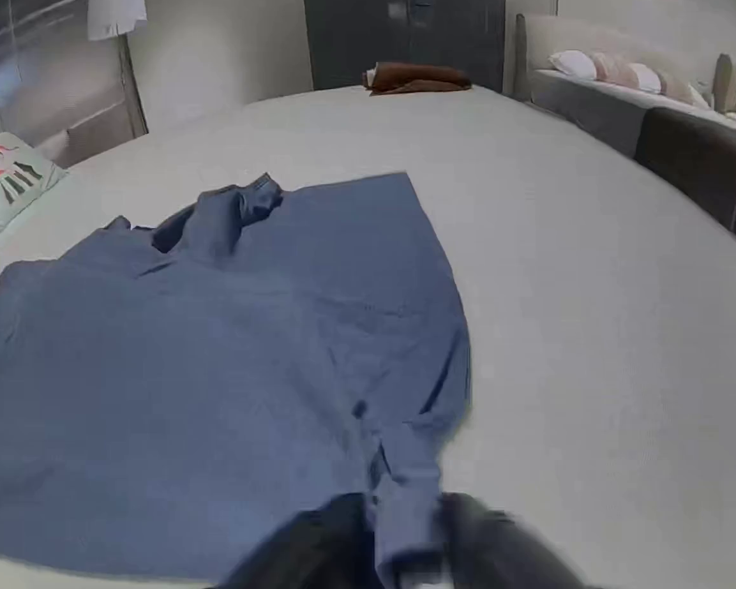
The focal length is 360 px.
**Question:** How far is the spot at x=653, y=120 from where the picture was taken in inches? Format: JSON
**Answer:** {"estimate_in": 45.5}

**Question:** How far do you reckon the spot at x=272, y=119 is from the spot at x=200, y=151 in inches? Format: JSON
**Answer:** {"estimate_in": 8.5}

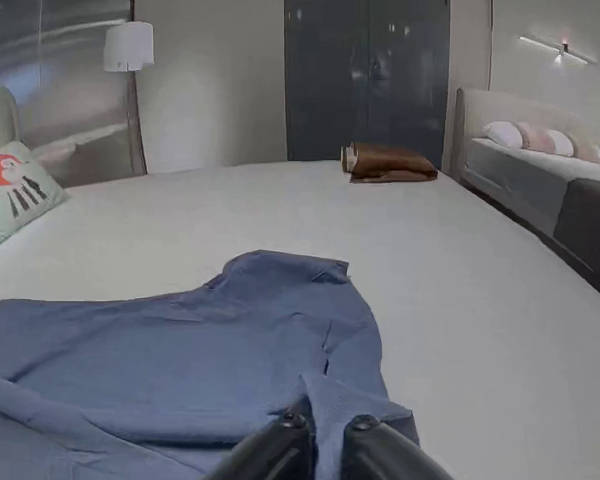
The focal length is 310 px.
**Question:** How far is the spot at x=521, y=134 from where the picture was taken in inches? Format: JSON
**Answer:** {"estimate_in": 79.1}

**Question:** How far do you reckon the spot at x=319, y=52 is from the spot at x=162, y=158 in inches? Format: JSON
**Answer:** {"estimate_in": 66.6}

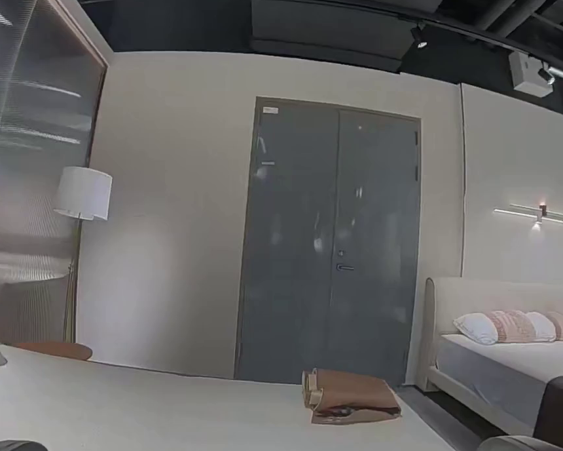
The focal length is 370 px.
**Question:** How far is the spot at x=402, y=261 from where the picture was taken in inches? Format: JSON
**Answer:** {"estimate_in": 118.8}

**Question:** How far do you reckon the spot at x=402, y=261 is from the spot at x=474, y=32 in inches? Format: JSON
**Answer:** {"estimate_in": 77.0}

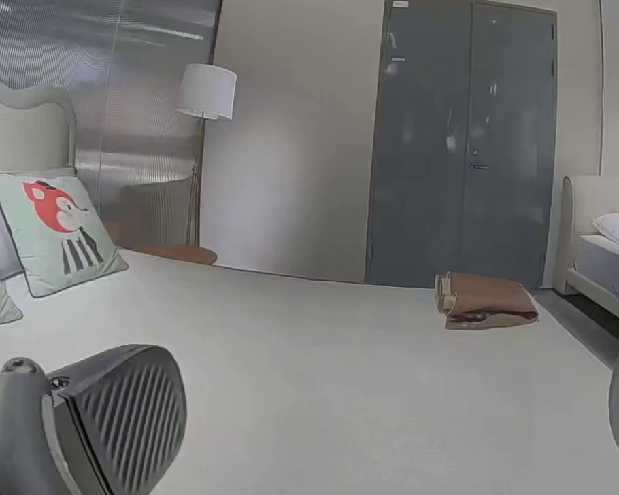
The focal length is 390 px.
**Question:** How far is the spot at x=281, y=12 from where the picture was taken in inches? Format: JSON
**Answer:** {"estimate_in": 107.9}

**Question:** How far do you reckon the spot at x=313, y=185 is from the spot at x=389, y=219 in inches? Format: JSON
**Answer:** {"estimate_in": 25.2}

